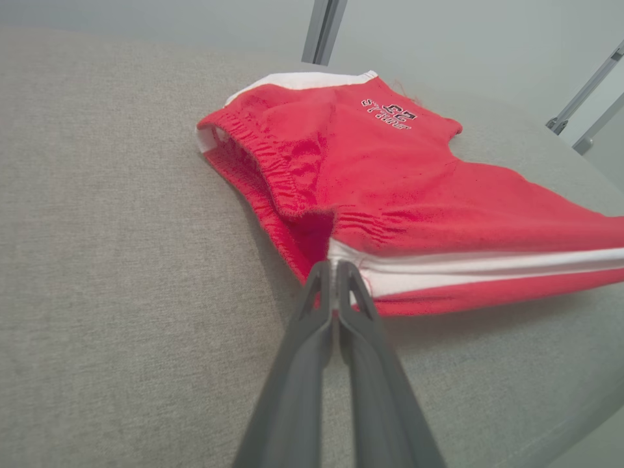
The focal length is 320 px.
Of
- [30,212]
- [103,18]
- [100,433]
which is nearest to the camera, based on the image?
[100,433]

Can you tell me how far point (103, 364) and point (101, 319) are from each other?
22 millimetres

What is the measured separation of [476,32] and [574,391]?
0.871m

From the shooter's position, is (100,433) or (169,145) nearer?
(100,433)

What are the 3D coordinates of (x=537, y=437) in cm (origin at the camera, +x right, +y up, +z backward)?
(14.6, -13.3, -18.6)

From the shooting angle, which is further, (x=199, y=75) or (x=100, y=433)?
(x=199, y=75)

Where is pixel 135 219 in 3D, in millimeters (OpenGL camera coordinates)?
(-102, 8, -194)

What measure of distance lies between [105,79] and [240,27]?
17.48 inches

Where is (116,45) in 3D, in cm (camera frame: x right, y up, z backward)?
(-19.3, 18.6, -33.2)

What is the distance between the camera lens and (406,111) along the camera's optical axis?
1.231ft

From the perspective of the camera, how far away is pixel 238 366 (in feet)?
0.535

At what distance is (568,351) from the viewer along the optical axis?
0.756 ft

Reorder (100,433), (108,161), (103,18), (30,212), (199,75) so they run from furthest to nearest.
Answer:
(103,18)
(199,75)
(108,161)
(30,212)
(100,433)

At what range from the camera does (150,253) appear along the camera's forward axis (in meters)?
0.184

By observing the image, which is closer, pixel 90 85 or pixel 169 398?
pixel 169 398

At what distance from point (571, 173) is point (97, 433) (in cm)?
57.2

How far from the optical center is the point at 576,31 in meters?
0.832

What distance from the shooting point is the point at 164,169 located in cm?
22.3

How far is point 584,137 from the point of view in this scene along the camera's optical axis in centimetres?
101.9

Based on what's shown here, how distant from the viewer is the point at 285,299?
190 mm

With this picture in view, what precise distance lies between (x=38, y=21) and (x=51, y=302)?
612mm

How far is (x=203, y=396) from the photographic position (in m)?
0.152

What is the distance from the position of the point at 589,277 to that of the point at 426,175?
0.135 meters
